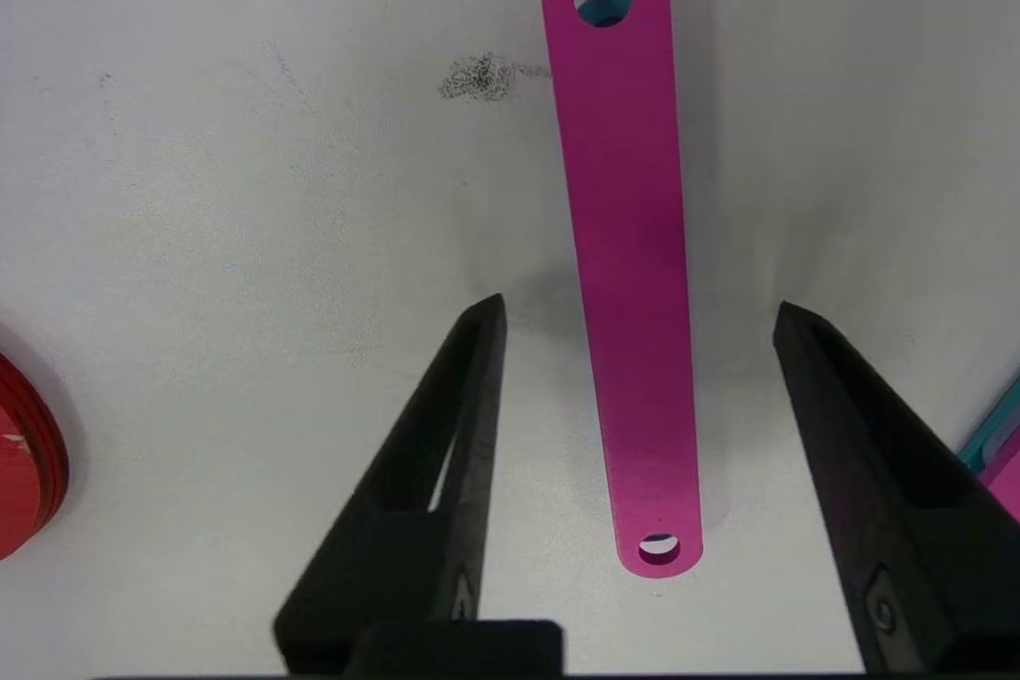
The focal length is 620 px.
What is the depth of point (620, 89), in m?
0.10
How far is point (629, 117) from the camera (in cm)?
10.2
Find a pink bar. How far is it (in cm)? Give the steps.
Position in the image: (627, 241)
Opposite edges: (581, 290), (688, 284)
Size in pixels = √((688 - 581)² + (290 - 284)²) = 107 px
Actual size ≈ 2.0 cm
Distance = focal length × actual size / size in pixels = 620 × 2.0 / 107 = 11.6 cm
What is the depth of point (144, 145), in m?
0.11
